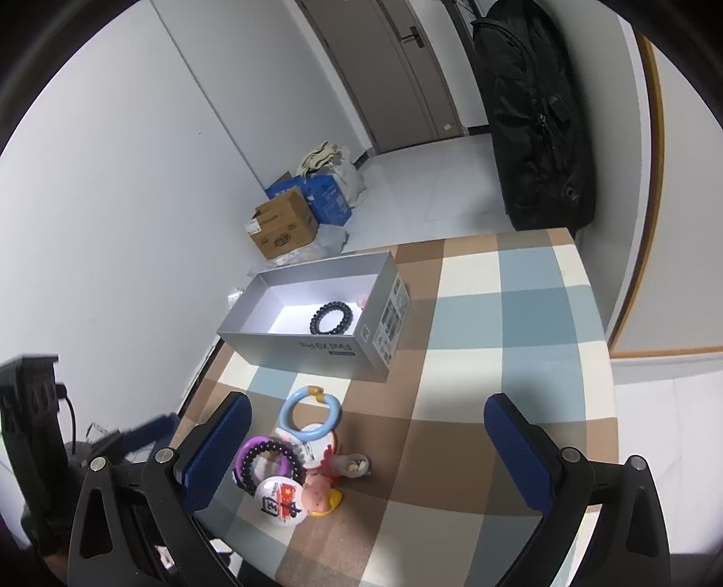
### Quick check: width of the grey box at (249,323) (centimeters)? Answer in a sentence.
From the image, the width of the grey box at (249,323) is estimated at 11.4 cm.

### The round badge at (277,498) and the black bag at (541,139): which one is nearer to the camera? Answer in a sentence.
From the camera's viewpoint, the closer of the round badge at (277,498) and the black bag at (541,139) is the round badge.

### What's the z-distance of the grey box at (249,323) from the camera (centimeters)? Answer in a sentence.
From the viewpoint of this photo, the grey box at (249,323) is 31.0 cm away.

